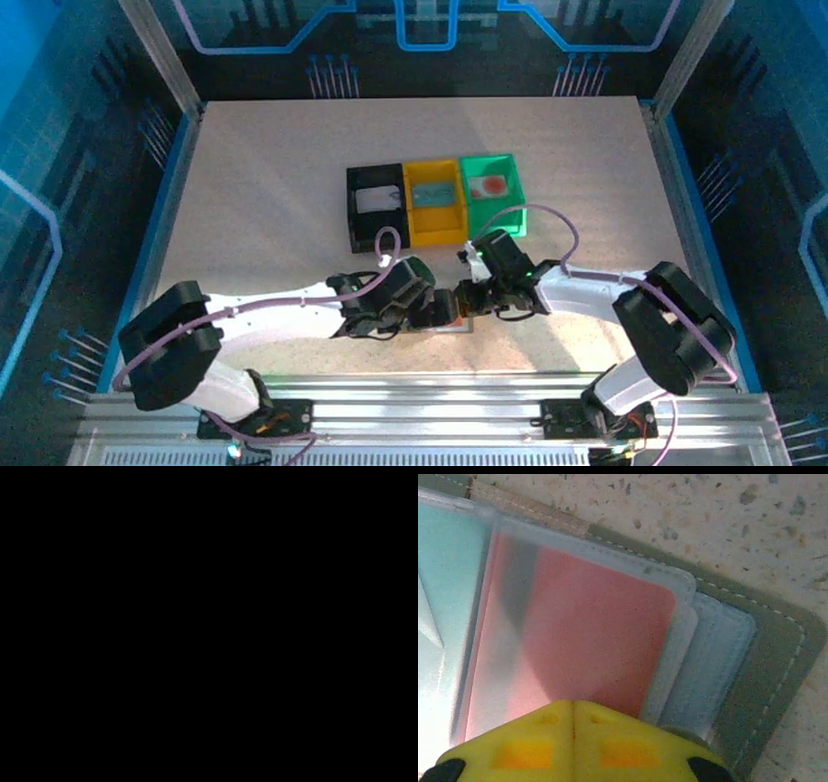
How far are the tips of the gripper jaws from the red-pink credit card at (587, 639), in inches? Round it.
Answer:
1 inch
